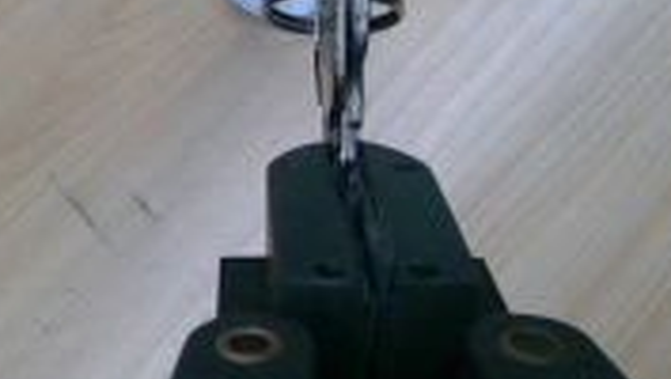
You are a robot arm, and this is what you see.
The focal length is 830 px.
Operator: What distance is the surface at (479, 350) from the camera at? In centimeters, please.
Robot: ~8 cm
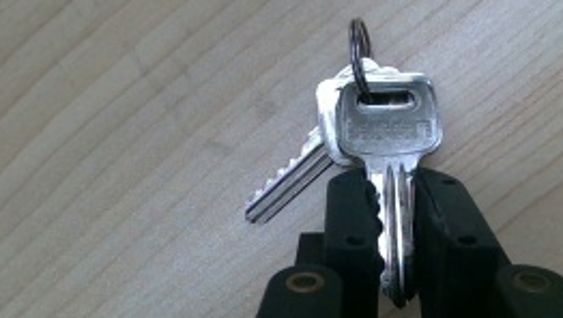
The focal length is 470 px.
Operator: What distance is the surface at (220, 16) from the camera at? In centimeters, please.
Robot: ~13 cm
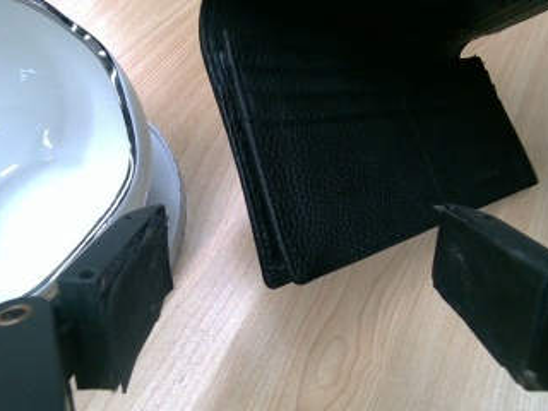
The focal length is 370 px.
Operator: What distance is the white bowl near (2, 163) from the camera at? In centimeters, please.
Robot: ~20 cm
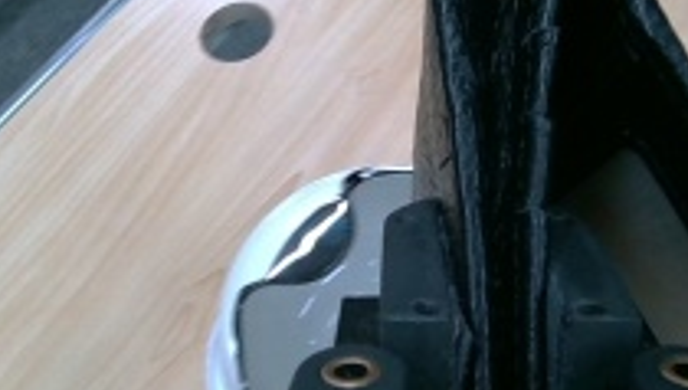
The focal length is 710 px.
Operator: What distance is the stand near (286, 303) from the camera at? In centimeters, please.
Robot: ~27 cm
